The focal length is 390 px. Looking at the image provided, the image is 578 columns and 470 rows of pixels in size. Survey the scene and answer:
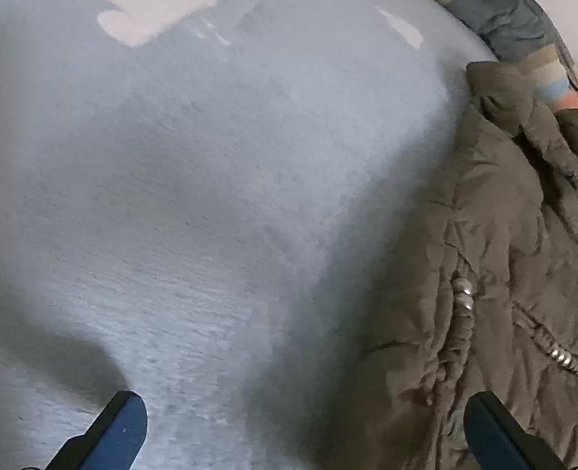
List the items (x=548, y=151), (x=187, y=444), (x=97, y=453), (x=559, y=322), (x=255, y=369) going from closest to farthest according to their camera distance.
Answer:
(x=97, y=453), (x=187, y=444), (x=255, y=369), (x=559, y=322), (x=548, y=151)

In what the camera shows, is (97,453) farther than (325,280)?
No

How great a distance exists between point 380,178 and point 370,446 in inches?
6.67

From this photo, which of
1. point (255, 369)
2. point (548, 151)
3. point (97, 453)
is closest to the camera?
point (97, 453)

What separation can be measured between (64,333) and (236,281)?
0.244ft

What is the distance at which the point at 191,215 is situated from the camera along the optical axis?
0.167 meters

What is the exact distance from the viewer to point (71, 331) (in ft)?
0.399

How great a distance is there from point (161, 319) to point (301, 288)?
0.066 metres

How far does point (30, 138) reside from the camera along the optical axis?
14.3 cm

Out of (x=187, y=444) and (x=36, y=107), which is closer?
(x=187, y=444)

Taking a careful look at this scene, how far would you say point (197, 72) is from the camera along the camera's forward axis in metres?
0.208

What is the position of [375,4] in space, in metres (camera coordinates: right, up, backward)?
(0.100, 0.283, -0.405)

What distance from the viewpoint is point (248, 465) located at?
0.426 ft

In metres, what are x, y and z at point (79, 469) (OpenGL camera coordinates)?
(-0.046, -0.048, -0.063)

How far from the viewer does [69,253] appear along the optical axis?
0.134 meters

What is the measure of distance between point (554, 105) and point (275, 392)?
72.9 centimetres

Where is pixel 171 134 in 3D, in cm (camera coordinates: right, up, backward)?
(-5.7, 5.0, -18.0)

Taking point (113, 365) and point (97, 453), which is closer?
point (97, 453)

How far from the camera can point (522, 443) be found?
0.228ft

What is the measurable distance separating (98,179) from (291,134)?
0.112 meters

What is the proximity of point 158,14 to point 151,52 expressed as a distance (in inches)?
1.71

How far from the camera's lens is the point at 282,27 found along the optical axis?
27.3cm

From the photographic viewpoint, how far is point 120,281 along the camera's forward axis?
13.9 cm
